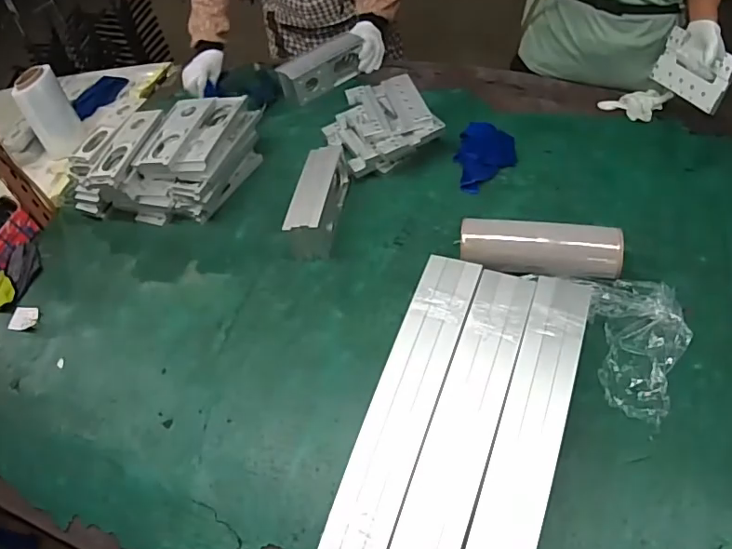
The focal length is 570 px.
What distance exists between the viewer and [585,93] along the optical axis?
1.072m

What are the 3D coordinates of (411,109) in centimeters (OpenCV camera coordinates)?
(7.1, -29.6, 99.3)

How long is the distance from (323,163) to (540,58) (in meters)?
0.501

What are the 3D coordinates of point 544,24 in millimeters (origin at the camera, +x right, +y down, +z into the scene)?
(325, -516, 1032)

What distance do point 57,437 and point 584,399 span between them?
2.684 ft

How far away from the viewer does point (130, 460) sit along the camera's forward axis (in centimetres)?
77.9

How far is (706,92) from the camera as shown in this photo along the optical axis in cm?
86.0

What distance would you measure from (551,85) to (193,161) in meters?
0.708

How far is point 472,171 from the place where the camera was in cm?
99.8

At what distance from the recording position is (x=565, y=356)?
2.330 ft

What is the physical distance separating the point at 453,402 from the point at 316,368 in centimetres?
22.6

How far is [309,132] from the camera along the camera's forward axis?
3.609 feet

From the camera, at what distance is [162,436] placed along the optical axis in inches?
31.38

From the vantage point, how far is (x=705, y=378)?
714 millimetres

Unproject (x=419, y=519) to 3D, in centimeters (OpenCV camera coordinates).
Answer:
(5.6, 27.8, 60.8)

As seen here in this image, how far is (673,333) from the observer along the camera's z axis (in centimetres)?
75.1
